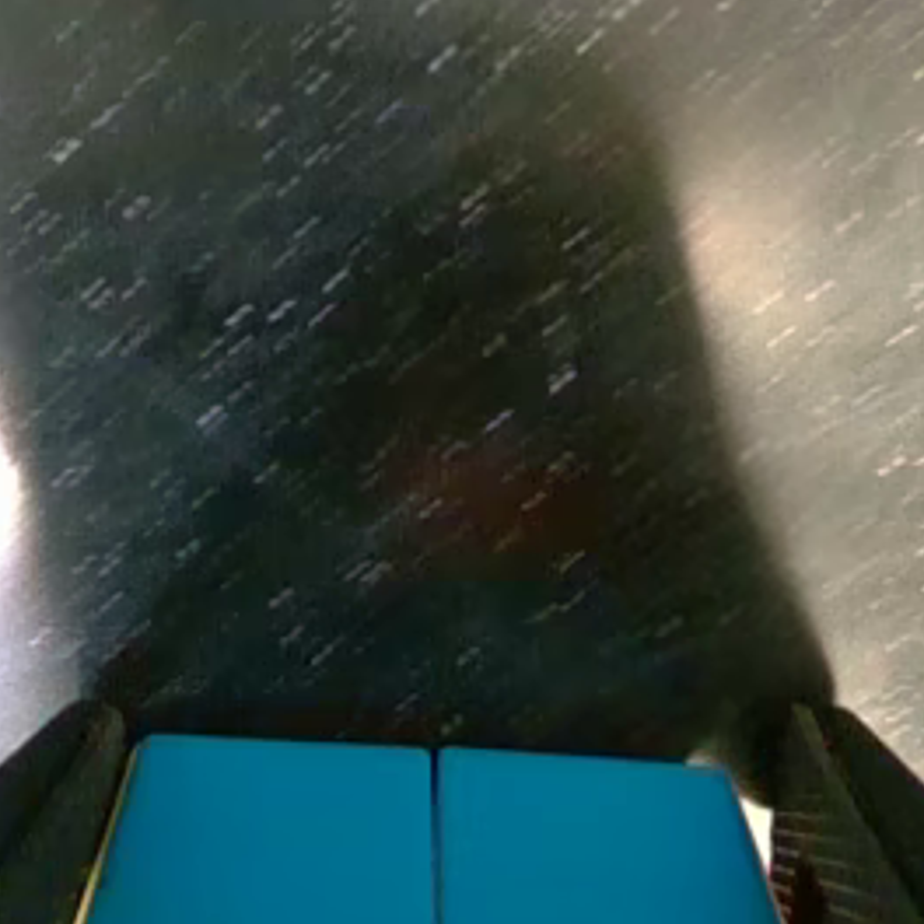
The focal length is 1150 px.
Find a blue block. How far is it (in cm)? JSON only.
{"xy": [271, 873], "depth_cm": 8.1}
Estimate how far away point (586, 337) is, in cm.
8.7
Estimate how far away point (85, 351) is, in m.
0.086
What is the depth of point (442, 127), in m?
0.081
